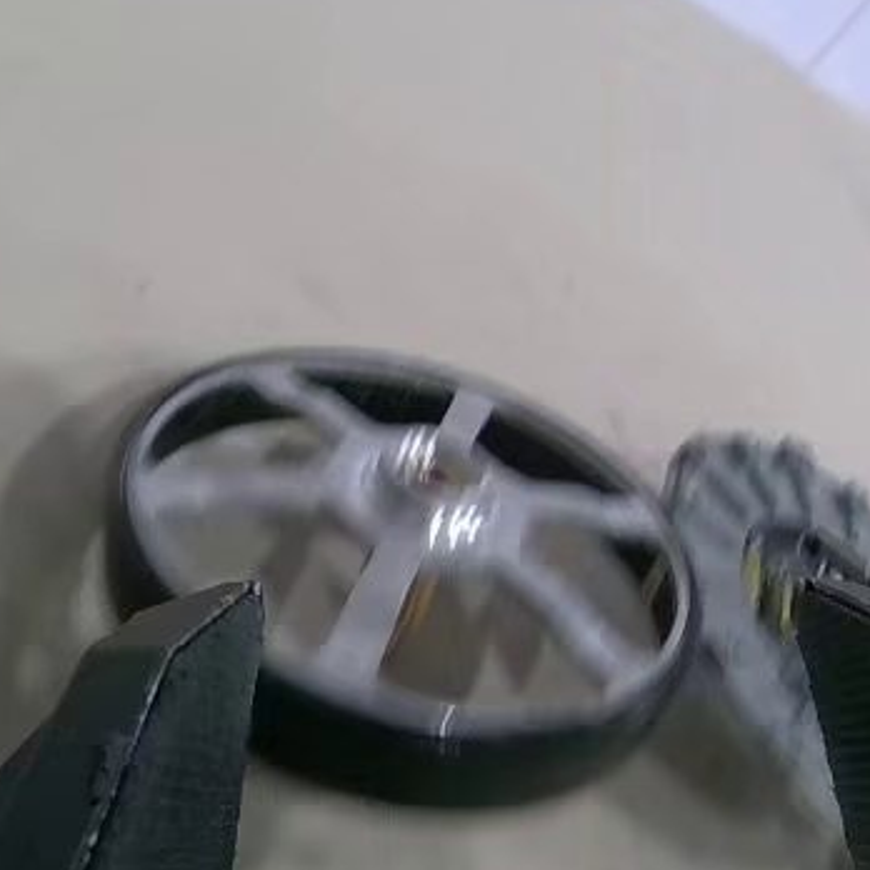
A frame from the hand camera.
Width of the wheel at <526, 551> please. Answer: Approximately 7.7 centimetres.
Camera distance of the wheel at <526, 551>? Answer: 14.0 centimetres from the camera.
